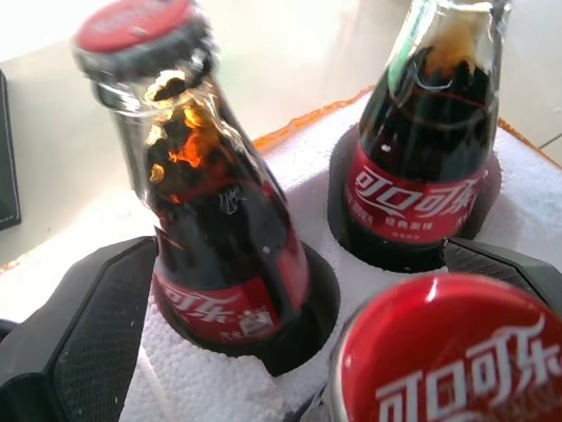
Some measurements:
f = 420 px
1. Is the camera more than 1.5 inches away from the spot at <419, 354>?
yes
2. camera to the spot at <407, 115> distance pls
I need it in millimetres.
140 millimetres or so.
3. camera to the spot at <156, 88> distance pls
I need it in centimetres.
9.4 centimetres.
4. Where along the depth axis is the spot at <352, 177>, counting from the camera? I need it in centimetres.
Roughly 16.9 centimetres from the viewpoint.
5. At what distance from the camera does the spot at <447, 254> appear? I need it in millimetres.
107 millimetres.
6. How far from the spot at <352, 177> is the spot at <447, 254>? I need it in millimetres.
Best guess: 68 millimetres.
